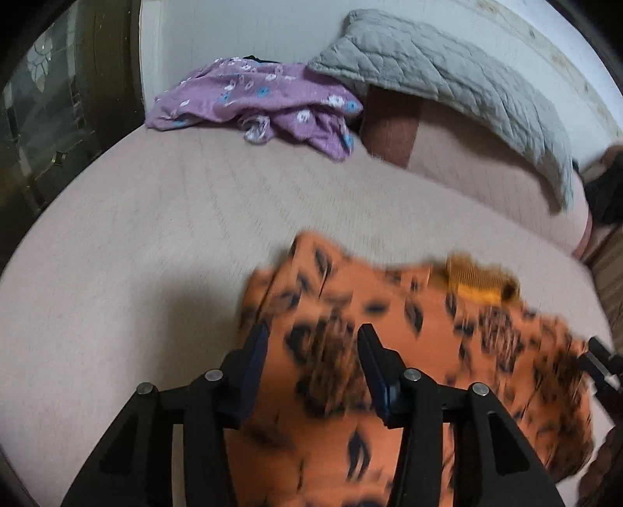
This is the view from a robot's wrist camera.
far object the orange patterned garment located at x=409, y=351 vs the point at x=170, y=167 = point at x=170, y=167
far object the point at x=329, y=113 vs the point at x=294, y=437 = point at x=329, y=113
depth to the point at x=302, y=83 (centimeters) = 30.3
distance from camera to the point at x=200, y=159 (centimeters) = 31.1
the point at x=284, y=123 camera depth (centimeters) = 32.3
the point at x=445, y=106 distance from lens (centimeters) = 32.1
